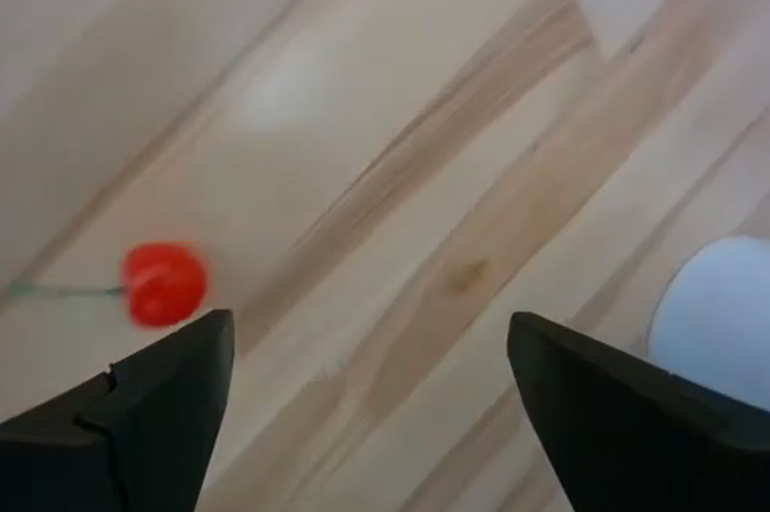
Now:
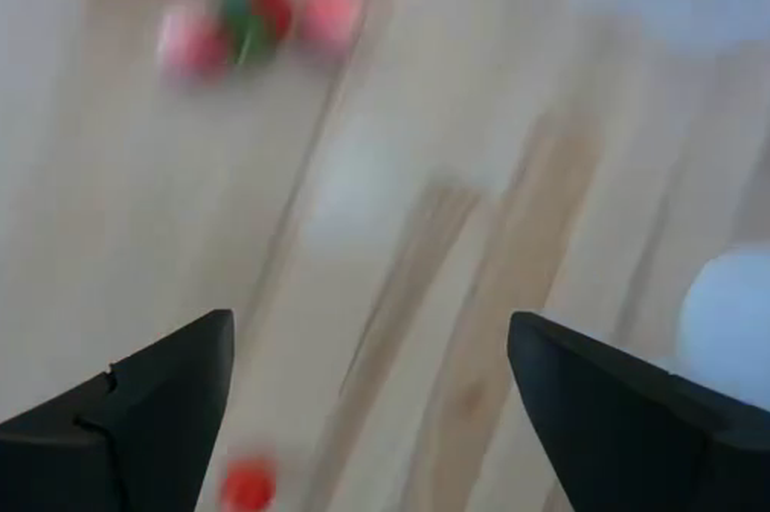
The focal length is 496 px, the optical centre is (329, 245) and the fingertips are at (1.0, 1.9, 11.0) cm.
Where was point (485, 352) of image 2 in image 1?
[502, 235]
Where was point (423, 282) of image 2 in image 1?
[476, 120]
